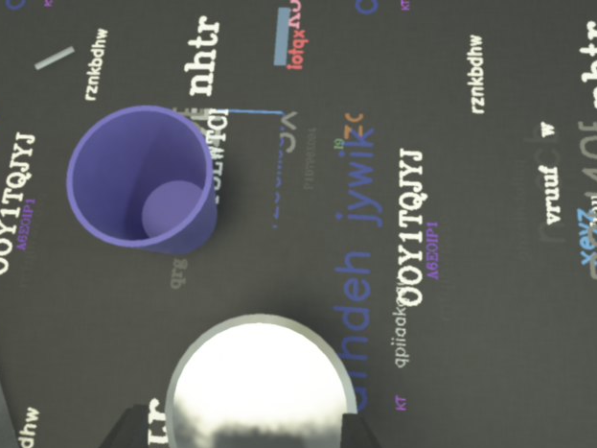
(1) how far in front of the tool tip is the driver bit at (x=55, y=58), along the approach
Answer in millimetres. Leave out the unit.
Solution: 216
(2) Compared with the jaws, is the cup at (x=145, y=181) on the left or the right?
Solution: left
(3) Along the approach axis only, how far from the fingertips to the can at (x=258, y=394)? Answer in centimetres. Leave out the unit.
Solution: 2.6
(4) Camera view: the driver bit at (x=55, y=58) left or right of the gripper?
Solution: left
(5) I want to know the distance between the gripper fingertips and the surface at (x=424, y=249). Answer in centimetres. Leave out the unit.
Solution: 18.8
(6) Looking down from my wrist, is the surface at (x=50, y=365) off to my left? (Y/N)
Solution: Y.
